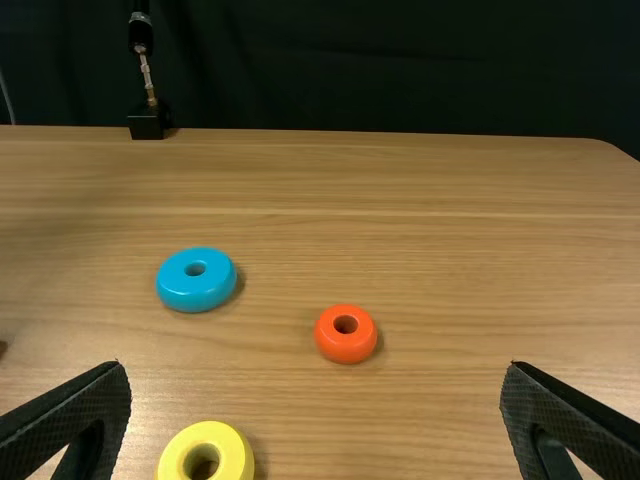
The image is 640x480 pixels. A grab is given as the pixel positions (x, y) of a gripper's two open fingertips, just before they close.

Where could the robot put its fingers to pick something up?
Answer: [[299, 334], [390, 347]]

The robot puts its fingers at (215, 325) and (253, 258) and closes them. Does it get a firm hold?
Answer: No

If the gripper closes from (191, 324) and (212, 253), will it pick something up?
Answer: Yes

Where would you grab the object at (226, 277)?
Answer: [[144, 297], [248, 274]]

